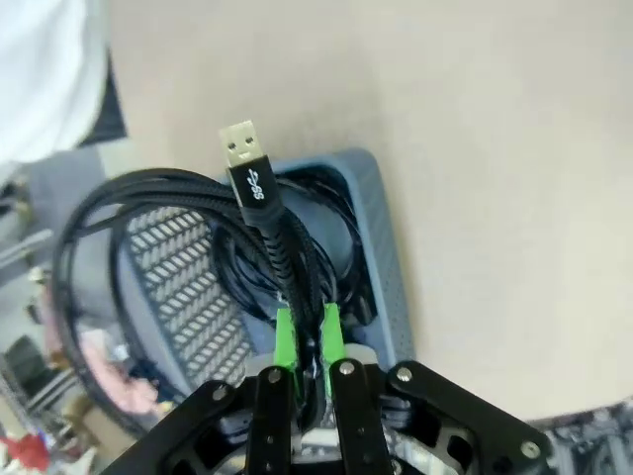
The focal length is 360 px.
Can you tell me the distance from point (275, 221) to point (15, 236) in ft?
9.56

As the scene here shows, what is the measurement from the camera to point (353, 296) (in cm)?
34.4

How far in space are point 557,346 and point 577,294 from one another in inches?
2.67

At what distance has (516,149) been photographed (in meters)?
0.28

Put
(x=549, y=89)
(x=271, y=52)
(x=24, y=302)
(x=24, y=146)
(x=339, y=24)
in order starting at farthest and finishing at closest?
(x=24, y=302), (x=24, y=146), (x=271, y=52), (x=339, y=24), (x=549, y=89)

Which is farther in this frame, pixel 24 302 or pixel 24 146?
pixel 24 302

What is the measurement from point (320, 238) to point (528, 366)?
0.917 feet

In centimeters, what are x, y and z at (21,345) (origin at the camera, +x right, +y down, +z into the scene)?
(-249.2, 86.4, 218.0)

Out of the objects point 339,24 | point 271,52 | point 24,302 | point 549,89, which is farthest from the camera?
point 24,302

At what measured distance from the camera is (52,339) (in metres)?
2.12

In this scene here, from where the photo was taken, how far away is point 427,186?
31.4cm

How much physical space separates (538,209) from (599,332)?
171 millimetres

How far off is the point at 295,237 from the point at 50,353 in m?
2.96

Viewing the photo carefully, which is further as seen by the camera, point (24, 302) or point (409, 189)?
point (24, 302)

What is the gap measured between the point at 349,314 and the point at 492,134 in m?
0.22

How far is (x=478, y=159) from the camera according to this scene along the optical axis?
290mm

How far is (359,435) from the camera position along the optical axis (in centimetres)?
7.9

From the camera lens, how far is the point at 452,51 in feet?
0.86

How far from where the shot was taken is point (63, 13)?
0.935 feet

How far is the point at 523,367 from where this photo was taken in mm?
347

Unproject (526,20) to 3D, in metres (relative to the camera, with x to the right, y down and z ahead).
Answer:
(0.179, -0.191, 0.228)

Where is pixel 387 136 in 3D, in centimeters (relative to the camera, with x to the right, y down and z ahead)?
(6.2, -9.6, 30.9)

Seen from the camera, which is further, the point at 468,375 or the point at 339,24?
the point at 468,375
